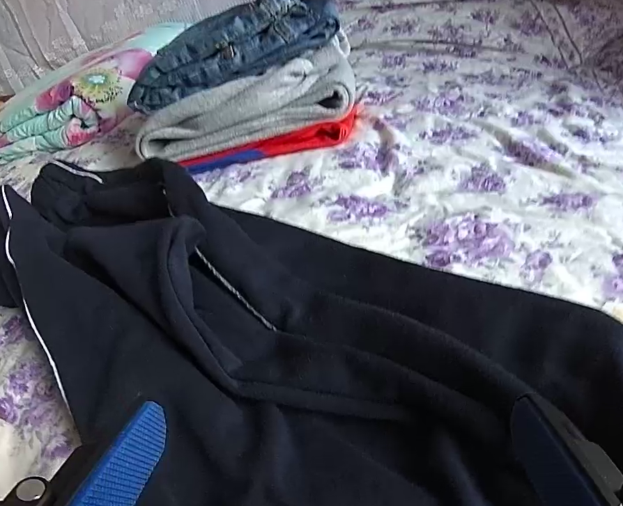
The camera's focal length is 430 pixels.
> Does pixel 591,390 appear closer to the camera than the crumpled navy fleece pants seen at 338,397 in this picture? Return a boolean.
True
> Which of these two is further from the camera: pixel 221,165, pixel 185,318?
pixel 221,165
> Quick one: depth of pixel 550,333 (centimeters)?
15.9
